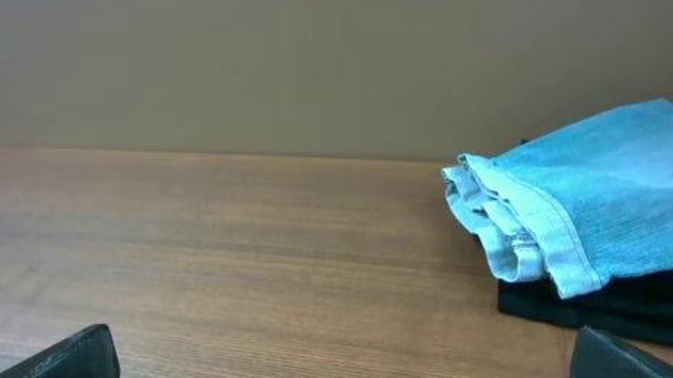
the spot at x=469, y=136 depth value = 60.0 cm
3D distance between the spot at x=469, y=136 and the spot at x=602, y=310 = 30.0 cm
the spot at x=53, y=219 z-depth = 55.6 cm
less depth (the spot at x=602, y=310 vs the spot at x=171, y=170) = the spot at x=602, y=310
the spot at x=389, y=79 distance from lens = 58.5 cm
